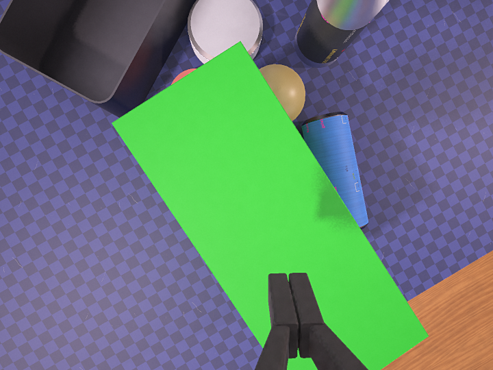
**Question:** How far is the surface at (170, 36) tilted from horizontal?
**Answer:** 90 deg

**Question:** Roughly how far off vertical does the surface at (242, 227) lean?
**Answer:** 90 deg

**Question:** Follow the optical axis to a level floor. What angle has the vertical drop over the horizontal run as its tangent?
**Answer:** 87 deg

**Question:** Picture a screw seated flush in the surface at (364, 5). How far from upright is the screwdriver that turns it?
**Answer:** 62 deg

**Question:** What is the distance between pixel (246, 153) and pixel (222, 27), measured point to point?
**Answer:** 0.215 meters

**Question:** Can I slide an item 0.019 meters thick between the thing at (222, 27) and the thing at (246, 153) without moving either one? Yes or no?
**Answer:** yes

